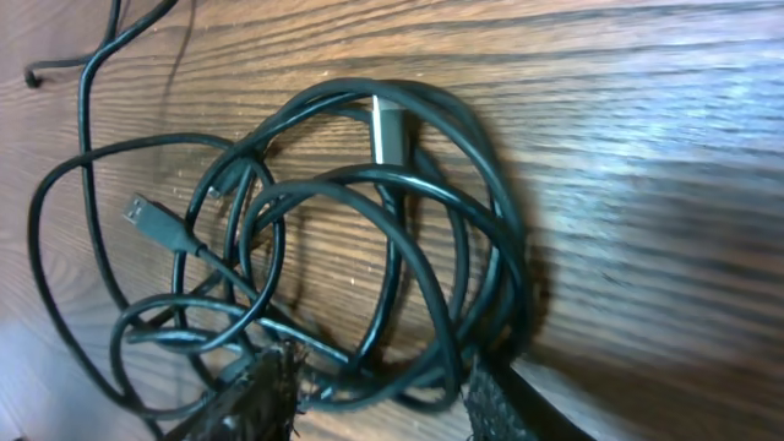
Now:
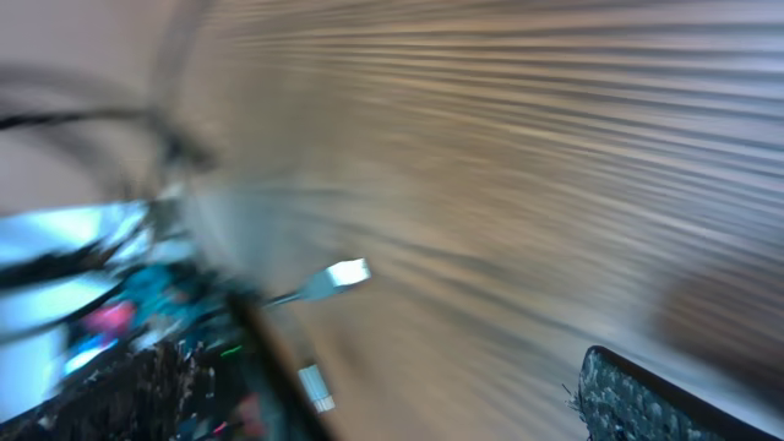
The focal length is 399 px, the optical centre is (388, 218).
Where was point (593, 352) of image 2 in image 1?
on the gripper
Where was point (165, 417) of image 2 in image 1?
on the gripper
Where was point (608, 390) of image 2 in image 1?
on the gripper
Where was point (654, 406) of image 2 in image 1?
on the gripper
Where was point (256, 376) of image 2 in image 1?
out of view
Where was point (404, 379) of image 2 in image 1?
out of view
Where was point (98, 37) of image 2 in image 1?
out of view
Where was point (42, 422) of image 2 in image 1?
on the gripper
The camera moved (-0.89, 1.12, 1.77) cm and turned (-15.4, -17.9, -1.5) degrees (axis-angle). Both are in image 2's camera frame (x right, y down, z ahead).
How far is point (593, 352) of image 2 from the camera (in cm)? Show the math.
Match in image 1: it moves with the camera, so can't triangulate
Depth by eye ≈ 8.9 cm
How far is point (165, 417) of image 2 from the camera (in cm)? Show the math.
Match in image 1: it moves with the camera, so can't triangulate
Depth by eye ≈ 8.2 cm
